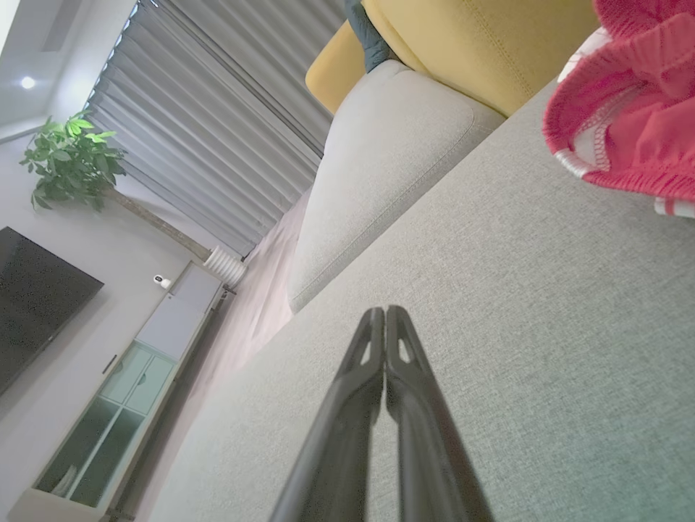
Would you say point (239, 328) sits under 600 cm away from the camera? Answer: yes
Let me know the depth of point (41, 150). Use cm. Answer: ~312.1 cm
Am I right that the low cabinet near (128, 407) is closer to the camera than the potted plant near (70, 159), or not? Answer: yes
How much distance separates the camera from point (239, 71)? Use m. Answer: ~3.525 m
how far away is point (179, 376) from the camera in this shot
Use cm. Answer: ~258.9 cm
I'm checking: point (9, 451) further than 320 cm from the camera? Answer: no
